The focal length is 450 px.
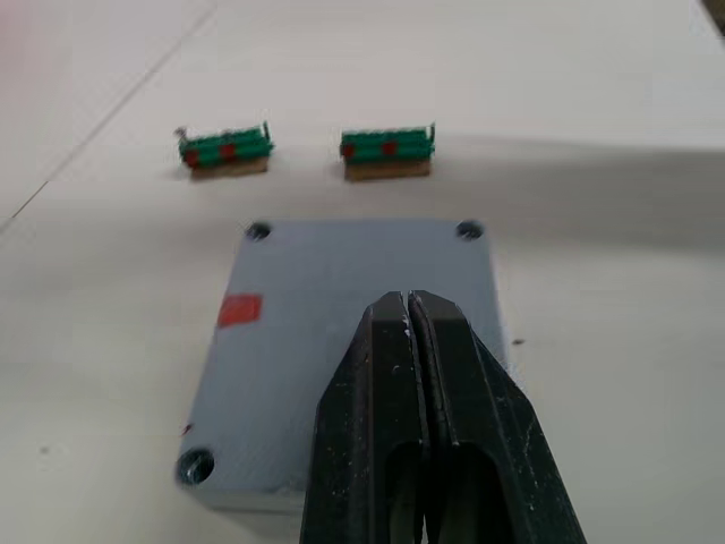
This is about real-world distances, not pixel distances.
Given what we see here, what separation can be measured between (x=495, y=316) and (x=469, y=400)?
0.04m

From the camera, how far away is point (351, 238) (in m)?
0.12

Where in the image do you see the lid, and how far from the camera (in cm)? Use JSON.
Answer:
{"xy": [306, 329], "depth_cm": 10.8}

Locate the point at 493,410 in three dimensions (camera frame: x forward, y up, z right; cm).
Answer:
(6.1, -1.9, 1.8)

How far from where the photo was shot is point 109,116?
290 millimetres

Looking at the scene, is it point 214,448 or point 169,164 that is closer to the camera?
point 214,448

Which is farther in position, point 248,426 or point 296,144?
point 296,144

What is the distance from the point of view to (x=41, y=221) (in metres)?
0.23

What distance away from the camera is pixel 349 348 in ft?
0.28

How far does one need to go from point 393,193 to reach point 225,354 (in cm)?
13.9

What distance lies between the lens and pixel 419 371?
0.07 m

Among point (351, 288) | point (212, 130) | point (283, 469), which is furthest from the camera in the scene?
point (212, 130)

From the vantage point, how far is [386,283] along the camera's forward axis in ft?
0.37

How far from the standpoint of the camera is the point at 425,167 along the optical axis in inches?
9.10

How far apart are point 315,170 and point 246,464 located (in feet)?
0.57

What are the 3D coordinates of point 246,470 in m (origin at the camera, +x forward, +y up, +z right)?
(0.090, -0.041, -0.024)

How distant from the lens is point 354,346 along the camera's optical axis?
85mm
